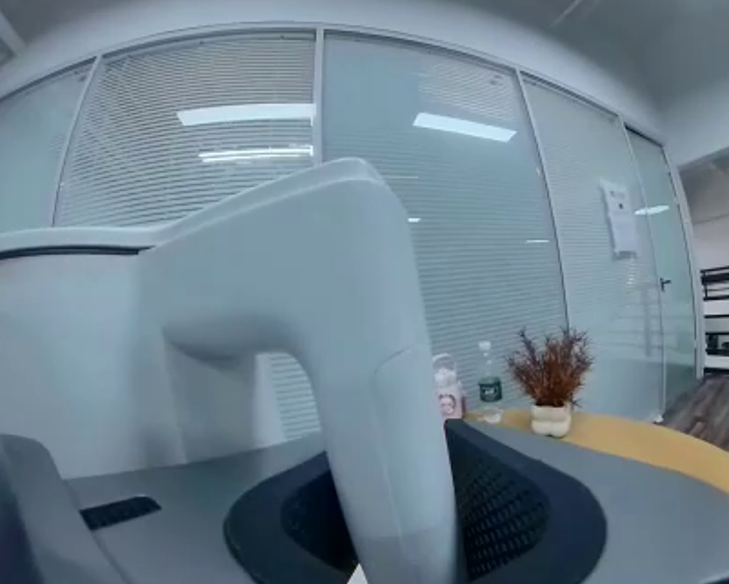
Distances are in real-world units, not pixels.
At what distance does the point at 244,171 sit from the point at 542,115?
153.5cm

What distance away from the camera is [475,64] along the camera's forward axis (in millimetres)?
1121

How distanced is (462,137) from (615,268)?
3.848 feet

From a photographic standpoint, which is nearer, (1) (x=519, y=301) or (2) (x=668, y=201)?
(1) (x=519, y=301)

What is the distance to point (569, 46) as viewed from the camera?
4.305ft

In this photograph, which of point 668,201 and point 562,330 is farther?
point 668,201

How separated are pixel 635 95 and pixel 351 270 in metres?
3.342

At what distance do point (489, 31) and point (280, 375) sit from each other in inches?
84.22

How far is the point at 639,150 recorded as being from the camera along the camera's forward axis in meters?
1.372

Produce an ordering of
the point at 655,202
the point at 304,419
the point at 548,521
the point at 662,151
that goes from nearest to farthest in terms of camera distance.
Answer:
the point at 548,521
the point at 304,419
the point at 655,202
the point at 662,151

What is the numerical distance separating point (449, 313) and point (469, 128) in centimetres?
85.3

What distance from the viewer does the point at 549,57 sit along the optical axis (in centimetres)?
124.5

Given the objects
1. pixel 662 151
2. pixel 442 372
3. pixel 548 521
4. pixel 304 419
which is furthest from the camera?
pixel 662 151

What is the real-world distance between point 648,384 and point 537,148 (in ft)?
5.677

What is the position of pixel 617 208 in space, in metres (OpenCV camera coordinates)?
(1.542, -0.526, 1.219)

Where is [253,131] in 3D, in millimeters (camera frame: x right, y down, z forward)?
(-427, -578, 923)

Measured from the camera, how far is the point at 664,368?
1.246 meters

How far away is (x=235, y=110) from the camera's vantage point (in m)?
0.916

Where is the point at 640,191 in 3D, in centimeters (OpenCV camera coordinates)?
(197.2, -74.0, 130.9)

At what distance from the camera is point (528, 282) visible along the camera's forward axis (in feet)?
3.486

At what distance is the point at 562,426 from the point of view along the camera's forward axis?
1.647ft

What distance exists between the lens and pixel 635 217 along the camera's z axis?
1.262 meters

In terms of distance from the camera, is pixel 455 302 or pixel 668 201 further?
pixel 668 201
